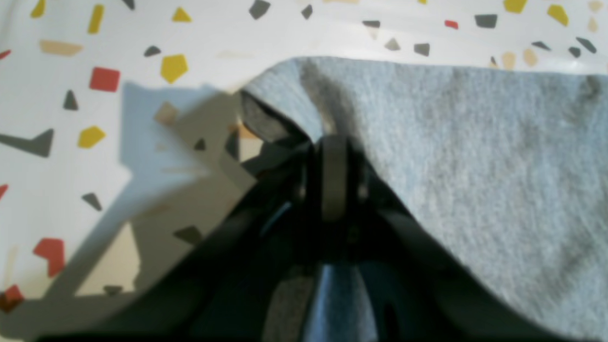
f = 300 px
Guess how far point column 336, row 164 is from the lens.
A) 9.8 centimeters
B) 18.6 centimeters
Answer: A
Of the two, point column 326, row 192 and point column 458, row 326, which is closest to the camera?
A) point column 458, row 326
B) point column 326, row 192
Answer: A
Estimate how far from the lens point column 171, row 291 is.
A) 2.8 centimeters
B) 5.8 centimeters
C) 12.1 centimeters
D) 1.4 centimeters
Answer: B
